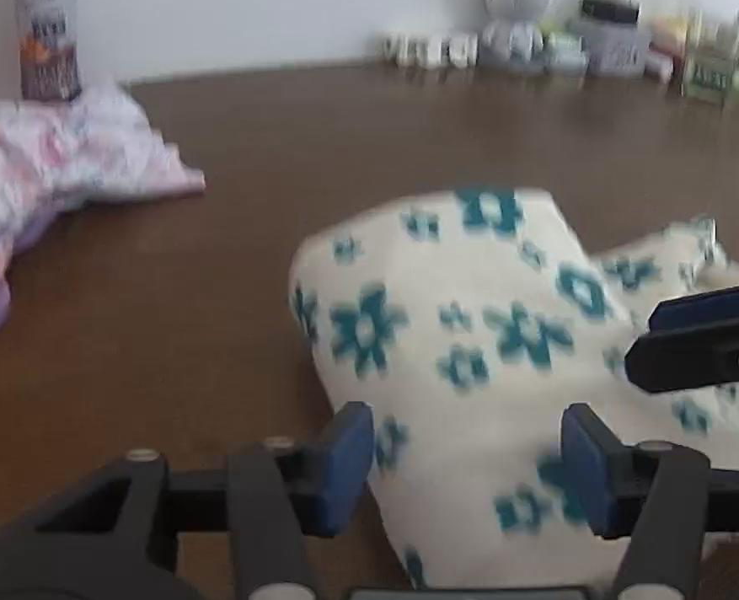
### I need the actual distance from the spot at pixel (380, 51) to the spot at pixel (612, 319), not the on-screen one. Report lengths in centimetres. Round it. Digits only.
58

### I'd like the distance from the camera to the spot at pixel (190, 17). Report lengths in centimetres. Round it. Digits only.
61

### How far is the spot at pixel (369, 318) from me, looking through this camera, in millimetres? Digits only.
215

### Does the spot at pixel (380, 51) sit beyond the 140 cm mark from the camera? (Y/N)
N

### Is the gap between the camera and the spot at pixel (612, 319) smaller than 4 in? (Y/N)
N

